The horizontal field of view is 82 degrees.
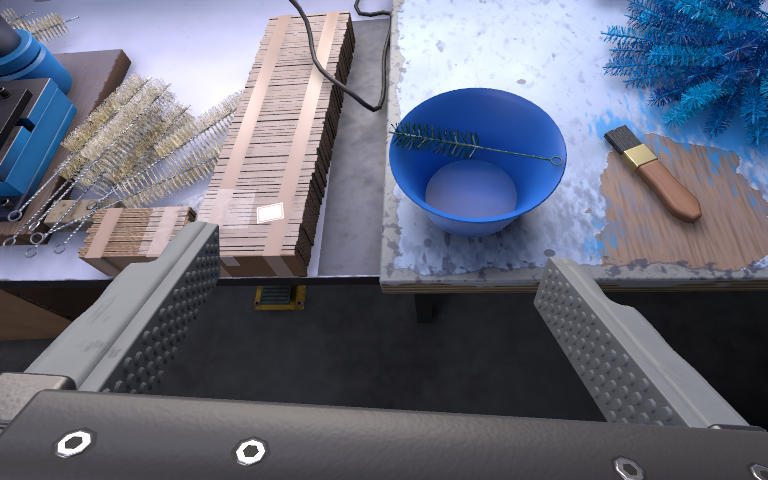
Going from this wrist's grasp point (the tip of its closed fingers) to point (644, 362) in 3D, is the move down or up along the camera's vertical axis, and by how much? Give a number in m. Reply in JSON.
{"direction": "down", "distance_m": 0.020}

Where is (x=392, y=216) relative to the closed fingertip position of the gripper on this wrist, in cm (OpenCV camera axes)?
(0.8, -3.4, 31.2)

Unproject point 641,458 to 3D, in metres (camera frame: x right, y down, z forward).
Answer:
(0.036, 0.031, 0.062)

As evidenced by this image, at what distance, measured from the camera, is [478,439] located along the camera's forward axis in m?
0.062

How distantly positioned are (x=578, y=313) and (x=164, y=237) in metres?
0.434

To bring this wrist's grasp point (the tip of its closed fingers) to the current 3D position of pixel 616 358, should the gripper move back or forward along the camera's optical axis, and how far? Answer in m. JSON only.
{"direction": "back", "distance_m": 0.040}

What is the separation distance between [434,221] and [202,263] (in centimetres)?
32.4

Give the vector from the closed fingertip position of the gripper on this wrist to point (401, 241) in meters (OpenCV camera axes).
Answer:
(0.017, -0.007, 0.297)

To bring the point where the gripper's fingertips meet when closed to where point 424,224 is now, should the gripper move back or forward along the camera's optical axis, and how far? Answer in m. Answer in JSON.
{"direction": "forward", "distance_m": 0.303}

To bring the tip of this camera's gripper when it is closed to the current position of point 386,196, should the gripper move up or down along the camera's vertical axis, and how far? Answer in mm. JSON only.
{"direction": "up", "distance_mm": 56}

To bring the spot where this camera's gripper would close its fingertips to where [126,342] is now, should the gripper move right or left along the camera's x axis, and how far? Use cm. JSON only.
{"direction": "left", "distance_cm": 5.2}

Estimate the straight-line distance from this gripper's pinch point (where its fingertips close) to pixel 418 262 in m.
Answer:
0.285

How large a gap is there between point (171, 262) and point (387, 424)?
8.1 centimetres

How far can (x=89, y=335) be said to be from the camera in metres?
0.087

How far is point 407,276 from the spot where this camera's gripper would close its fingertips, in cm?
27.9

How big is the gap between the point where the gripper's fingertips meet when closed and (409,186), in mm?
268

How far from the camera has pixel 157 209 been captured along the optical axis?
478 mm

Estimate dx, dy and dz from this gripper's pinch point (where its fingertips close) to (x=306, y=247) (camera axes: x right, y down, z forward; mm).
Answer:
(-83, -1, 317)

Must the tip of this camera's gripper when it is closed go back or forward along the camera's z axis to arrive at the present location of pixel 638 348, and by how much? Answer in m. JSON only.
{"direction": "back", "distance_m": 0.043}

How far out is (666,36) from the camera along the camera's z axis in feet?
1.670
